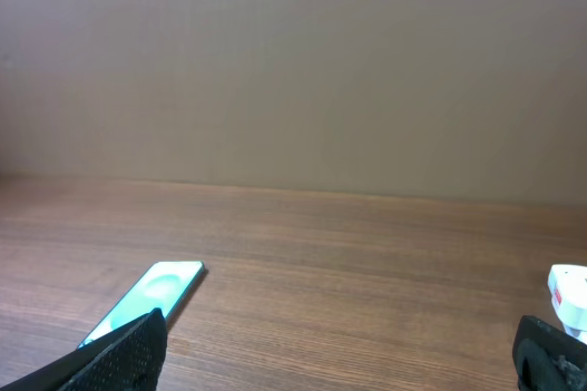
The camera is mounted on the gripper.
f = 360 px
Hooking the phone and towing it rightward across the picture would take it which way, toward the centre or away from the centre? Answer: toward the centre
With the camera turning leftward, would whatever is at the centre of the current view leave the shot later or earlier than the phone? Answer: earlier
